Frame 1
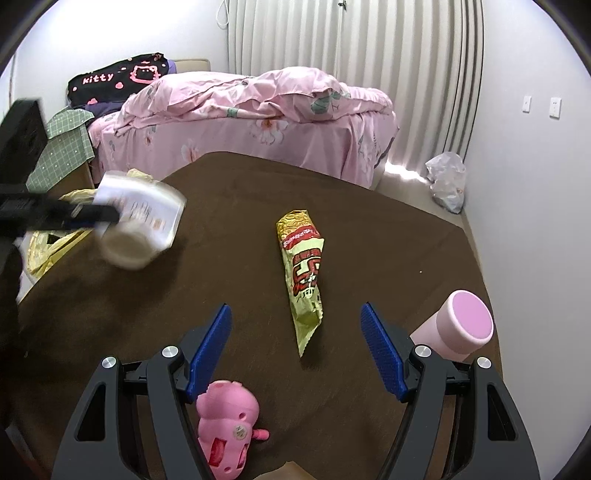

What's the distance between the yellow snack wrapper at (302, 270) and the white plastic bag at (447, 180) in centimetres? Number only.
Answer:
170.1
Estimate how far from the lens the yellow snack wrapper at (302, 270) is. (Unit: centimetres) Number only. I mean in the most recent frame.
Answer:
17.3
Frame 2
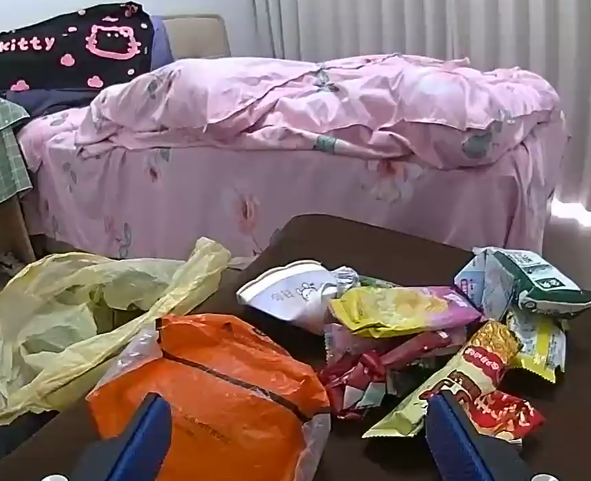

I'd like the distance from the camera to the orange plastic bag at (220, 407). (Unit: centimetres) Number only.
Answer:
23.5
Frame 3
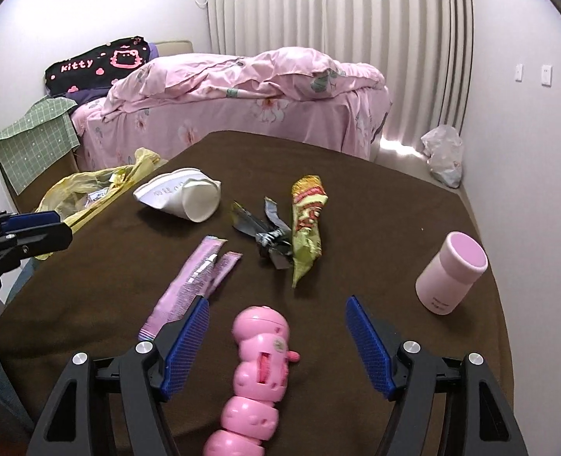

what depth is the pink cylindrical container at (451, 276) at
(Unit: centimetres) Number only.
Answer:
16.4
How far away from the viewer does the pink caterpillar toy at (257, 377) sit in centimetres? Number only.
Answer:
11.5
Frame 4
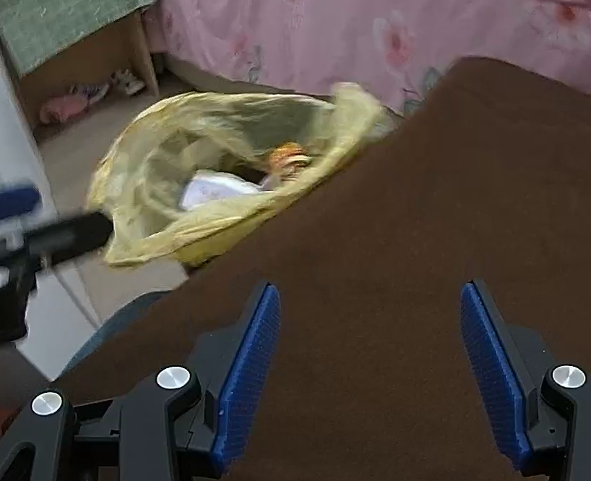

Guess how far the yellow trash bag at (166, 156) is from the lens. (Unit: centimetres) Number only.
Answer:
46.2
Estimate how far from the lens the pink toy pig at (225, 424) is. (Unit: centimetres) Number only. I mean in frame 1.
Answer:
9.0
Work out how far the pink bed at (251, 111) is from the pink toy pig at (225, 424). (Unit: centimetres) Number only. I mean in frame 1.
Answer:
58.3
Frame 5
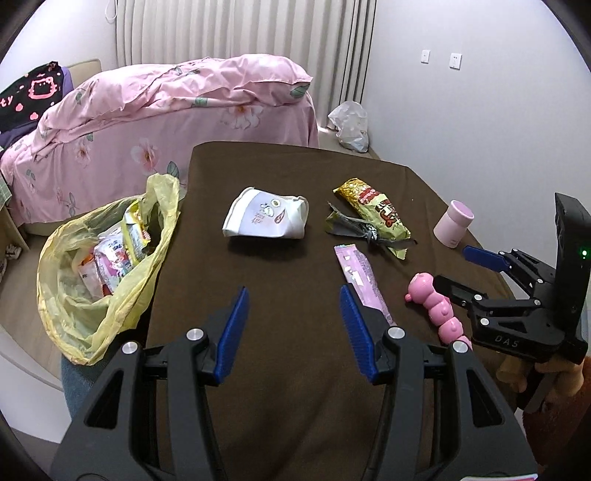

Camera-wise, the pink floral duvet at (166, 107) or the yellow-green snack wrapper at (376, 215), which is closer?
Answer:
yellow-green snack wrapper
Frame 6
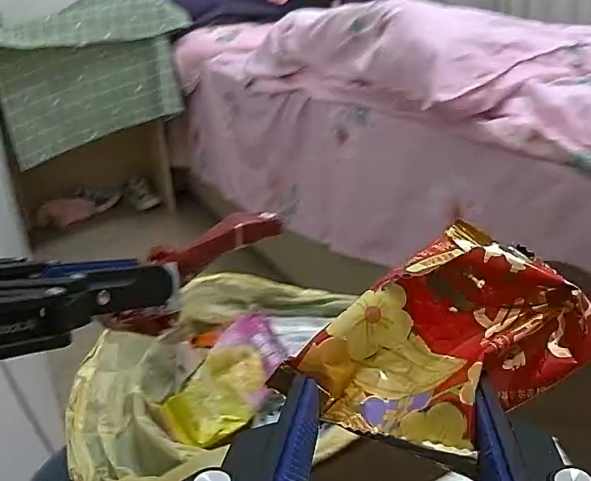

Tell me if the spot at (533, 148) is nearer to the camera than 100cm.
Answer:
Yes
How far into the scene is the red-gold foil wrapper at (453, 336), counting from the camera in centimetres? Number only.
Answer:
12.0
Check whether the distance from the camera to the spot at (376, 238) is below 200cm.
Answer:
Yes
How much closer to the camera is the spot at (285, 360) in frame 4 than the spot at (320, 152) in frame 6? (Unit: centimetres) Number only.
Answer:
76.1
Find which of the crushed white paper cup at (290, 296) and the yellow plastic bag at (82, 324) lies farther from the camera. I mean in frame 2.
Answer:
yellow plastic bag
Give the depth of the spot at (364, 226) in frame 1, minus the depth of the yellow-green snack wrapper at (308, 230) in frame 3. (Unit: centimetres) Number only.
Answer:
10.1
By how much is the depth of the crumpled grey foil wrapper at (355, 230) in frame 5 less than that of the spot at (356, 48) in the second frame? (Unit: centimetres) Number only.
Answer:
216.3
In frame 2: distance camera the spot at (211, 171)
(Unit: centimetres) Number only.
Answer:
85.7
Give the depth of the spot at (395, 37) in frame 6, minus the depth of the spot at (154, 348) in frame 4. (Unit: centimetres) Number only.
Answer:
44.4
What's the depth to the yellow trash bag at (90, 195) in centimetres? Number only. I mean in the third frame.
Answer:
34.5
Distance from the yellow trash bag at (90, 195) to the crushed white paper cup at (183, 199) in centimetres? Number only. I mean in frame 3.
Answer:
28.4
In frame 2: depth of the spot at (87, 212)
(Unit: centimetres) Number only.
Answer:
129.0
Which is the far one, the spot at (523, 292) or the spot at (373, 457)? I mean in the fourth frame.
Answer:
spot at (523, 292)
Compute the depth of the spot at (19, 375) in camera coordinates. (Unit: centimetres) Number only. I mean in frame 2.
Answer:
35.2
